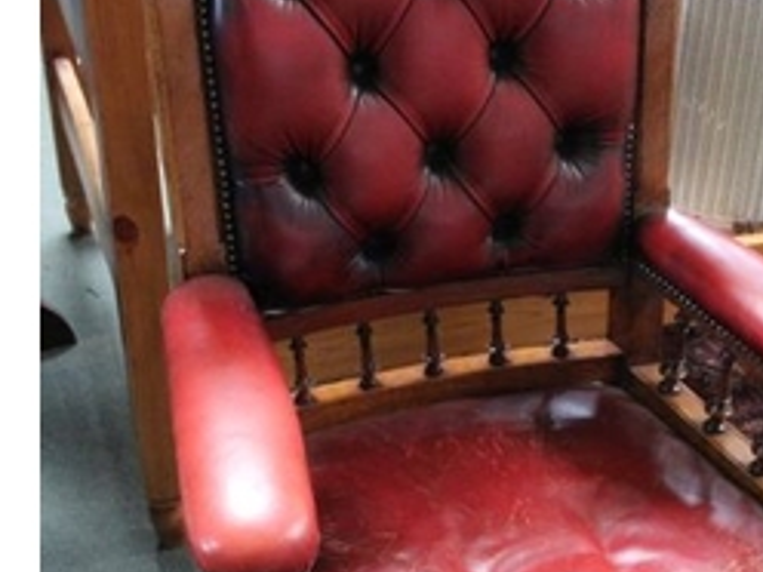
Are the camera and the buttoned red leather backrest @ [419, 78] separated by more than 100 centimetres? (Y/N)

Y

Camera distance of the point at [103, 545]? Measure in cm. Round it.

218 centimetres

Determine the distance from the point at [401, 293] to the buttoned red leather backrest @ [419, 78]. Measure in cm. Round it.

21 centimetres

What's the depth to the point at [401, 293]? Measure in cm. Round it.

169 centimetres

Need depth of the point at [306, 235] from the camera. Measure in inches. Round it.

63 inches

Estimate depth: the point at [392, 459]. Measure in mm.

1642 millimetres

